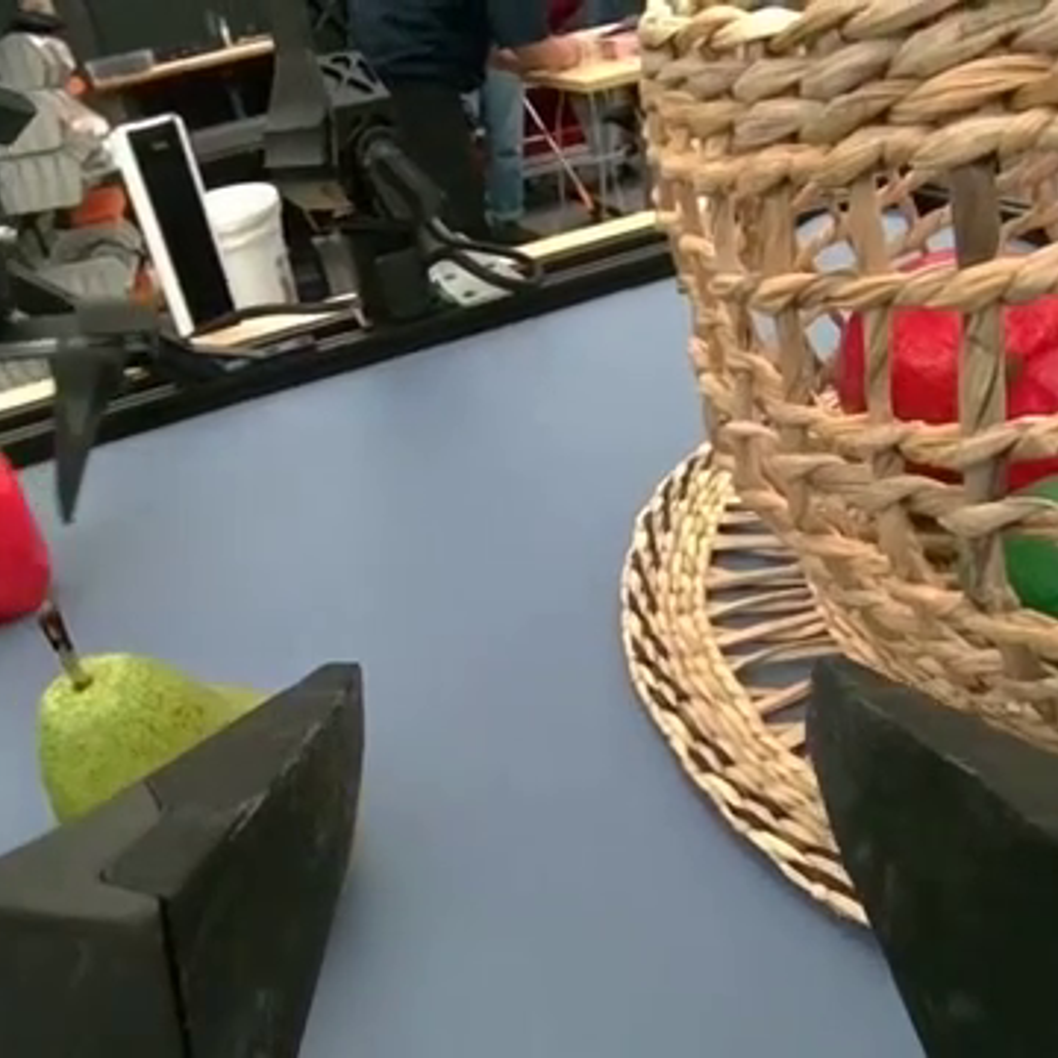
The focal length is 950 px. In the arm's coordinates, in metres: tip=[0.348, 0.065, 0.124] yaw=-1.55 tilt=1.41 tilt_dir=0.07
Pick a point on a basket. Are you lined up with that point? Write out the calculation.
Basket: at (1047, 442)
Spot straight below the gripper: below the picture
Offset right in the picture ≈ 0.078 m
Offset up in the picture ≈ 0.056 m
Picture right, in the arm's axes = (cos(yaw), sin(yaw)) = (cos(-1.55), sin(-1.55)) = (0.021, -1.000)
Picture up, in the arm's axes = (-sin(yaw), cos(yaw)) = (1.000, 0.021)
Move = offset right × picture right + offset up × picture up = 0.078 × (0.021, -1.000) + 0.056 × (1.000, 0.021) = (0.058, -0.077) m
New position = tip + move = (0.348, 0.065) + (0.058, -0.077) = (0.406, -0.012) m
Distance to move = √(0.058² + (-0.077)²) = 0.096 m
Lined up (within 0.02 m)? 0.096 ≥ 0.02, so no
